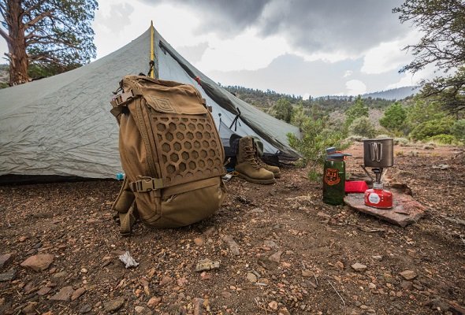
Determine whether the tan backpack at (166, 154) is narrower than 40 cm. (Y/N)
Answer:
Y.
Determine whether the metal cooking pot at (378, 153) is narrower than 8 cm. (Y/N)
Answer:
N.
Whats the length of the flat rock at (393, 214)
No need to be exact.
Answer:
30 cm.
The small stone at (39, 262) and the metal cooking pot at (378, 153): which one is nearer to the camera?
Answer:
The small stone.
Compute the depth of the flat rock at (393, 214) in camera coordinates. No need to be exact.
Answer:
99 cm.
